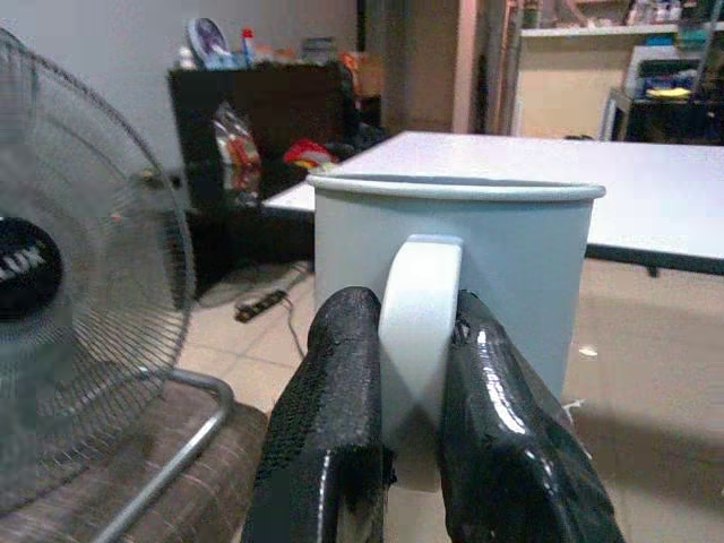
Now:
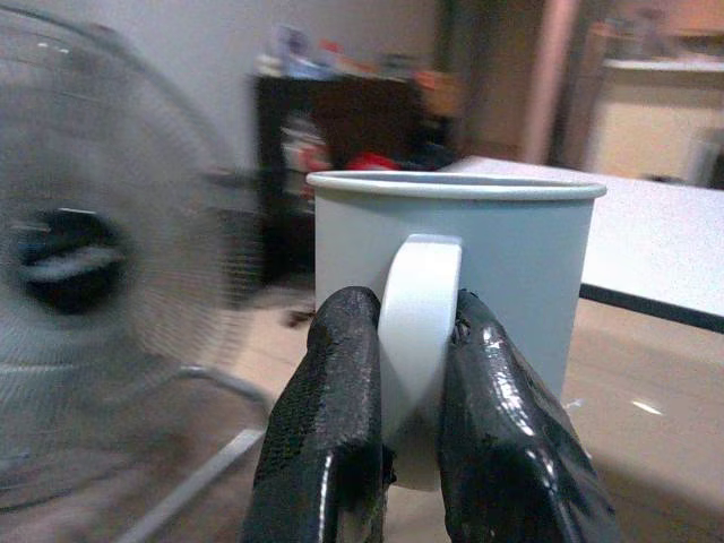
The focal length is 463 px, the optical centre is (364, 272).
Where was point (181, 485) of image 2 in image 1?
[148, 481]
